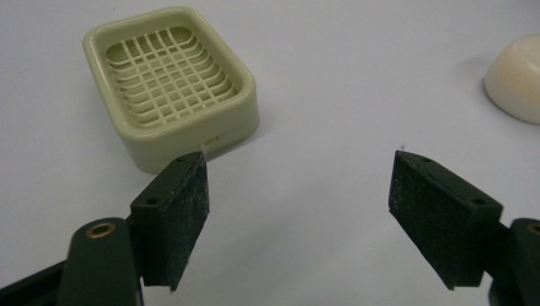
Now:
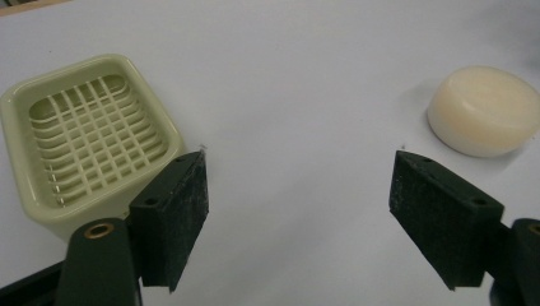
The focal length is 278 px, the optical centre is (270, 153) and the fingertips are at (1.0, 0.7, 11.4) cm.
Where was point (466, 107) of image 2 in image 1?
[534, 70]
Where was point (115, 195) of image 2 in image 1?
[186, 127]
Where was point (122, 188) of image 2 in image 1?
[193, 120]
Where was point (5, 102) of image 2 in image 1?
[89, 40]
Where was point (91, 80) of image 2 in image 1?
[159, 30]
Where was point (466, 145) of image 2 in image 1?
[531, 112]
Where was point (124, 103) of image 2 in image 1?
[191, 53]
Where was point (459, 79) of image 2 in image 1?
[525, 44]
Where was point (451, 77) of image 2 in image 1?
[515, 43]
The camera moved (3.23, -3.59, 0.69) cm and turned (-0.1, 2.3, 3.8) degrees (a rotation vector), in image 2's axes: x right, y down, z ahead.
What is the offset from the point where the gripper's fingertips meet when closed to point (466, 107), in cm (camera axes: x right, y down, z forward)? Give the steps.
Match in image 1: (534, 70)
Lens distortion: small
Corrected for the turn = (534, 70) rotated by (0.1, -2.3, -3.8) degrees = (508, 56)
Shift in y = 56 − 107 = -51 px
Pixels from centre = 56 − 153 = -97 px
Depth = (focal length × move down − pixels from centre × move ahead) ÷ shift = (278 × (-3.59) − (-97) × 0.69) ÷ (-51) = (-998.02 − (-66.93)) ÷ (-51) = -931.09 ÷ (-51) = 18.3 cm
Right of the camera ≈ 13.1 cm
Down from the camera ≈ -3.1 cm
From the fingertips = (right, down, depth) − fingertips = (13.1, -3.1, 18.3) − (1.0, 0.7, 11.4) = (12.1, -3.8, 6.9) cm
Between the fingers? no
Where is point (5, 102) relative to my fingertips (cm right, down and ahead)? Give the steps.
Match in image 1: (89, 40)
Lens distortion: small
Corrected for the turn = (89, 40) rotated by (0.1, -2.3, -3.8) degrees = (65, 49)
Shift in x = 65 − 5 = 60 px
Pixels from centre = 65 − 270 = -205 px
Depth = (focal length × move right − pixels from centre × move ahead) ÷ shift = (278 × 3.23 − (-205) × 0.69) ÷ 60 = (897.94 − (-141.45)) ÷ 60 = 1039.39 ÷ 60 = 17.3 cm
Right of the camera ≈ -16.7 cm
Down from the camera ≈ -3.2 cm
From the fingertips = (right, down, depth) − fingertips = (-16.7, -3.2, 17.3) − (1.0, 0.7, 11.4) = (-17.7, -3.9, 5.9) cm
Between the fingers? no
